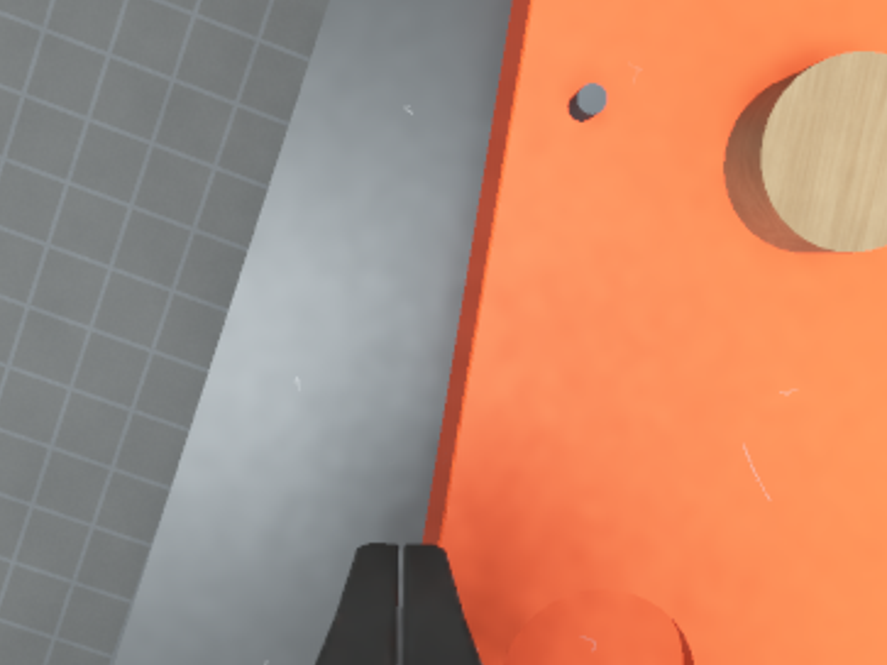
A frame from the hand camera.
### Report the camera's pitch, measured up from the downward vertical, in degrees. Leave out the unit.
7

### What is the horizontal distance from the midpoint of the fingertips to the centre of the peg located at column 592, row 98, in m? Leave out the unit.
0.08

